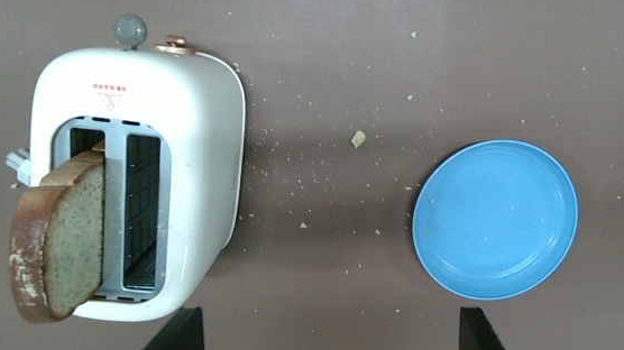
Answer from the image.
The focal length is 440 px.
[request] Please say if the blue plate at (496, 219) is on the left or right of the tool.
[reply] right
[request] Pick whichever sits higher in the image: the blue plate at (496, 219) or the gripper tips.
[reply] the blue plate at (496, 219)
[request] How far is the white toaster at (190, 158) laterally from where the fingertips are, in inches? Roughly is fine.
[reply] left by 5 inches
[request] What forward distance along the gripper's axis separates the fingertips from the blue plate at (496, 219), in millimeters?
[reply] 364 millimeters
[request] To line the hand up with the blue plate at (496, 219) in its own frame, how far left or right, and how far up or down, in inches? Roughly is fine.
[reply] right by 7 inches, then down by 2 inches
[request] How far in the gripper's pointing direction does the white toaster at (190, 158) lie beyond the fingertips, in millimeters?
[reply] 174 millimeters
